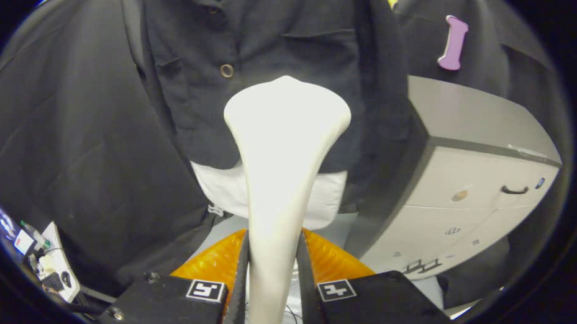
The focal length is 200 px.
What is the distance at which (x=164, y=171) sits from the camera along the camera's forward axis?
91.9 cm

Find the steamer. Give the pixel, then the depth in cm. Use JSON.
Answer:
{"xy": [280, 172], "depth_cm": 13.6}

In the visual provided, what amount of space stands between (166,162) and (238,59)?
921 millimetres

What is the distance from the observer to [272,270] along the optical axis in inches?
4.37

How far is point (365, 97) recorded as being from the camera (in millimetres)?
259

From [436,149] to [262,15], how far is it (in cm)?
30.3

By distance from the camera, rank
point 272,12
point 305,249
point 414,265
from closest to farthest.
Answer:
point 305,249
point 272,12
point 414,265

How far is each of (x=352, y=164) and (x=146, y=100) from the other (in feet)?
3.118

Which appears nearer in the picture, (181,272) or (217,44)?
(181,272)

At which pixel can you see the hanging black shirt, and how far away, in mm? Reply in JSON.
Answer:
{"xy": [271, 31], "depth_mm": 194}

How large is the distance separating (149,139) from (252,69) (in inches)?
33.77

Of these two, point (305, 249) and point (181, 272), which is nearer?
point (181, 272)

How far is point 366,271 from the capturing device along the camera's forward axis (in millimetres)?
84

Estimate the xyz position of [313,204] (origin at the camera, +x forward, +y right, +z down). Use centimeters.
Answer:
(33.3, 4.4, 8.3)

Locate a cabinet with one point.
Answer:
(470, 172)

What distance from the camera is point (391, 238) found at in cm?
38.8

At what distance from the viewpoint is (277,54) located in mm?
212

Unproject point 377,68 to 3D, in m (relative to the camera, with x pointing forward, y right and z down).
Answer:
(0.222, 0.124, -0.141)

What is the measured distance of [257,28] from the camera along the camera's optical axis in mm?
195

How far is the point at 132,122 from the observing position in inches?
27.61
